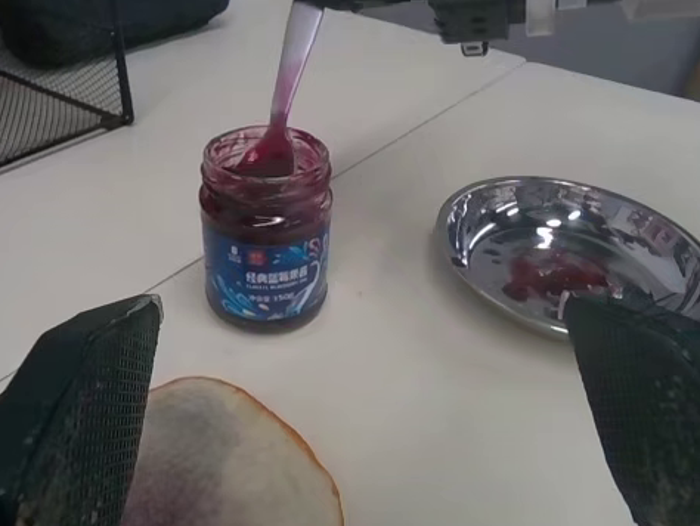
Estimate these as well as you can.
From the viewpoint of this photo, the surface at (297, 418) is 0.230 m away.
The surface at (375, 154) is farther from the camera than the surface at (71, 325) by 0.342 m.
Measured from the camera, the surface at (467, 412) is 0.241 m away.
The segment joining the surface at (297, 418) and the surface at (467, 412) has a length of 0.069 m.
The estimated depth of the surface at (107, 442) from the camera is 0.074 m.
